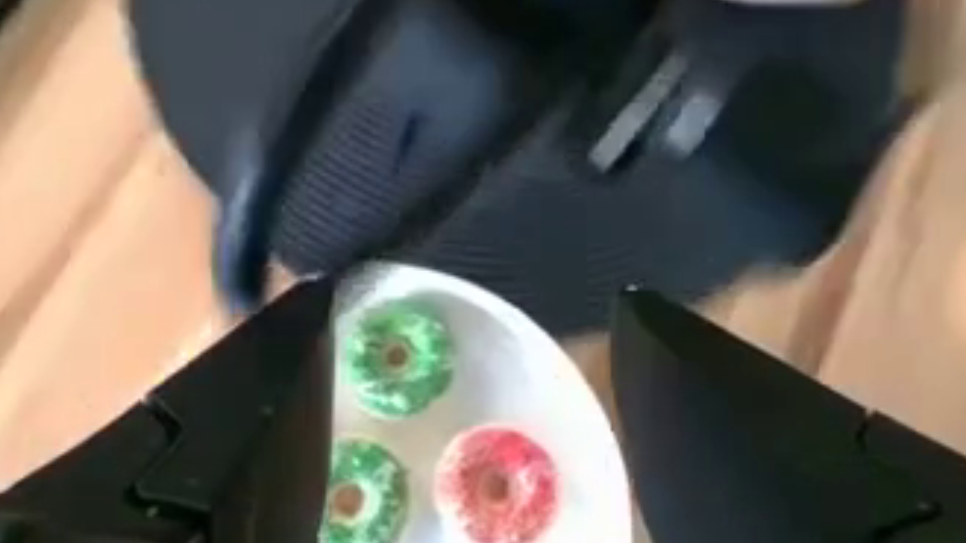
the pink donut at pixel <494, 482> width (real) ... 5cm
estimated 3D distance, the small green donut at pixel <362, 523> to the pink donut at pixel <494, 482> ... 5cm
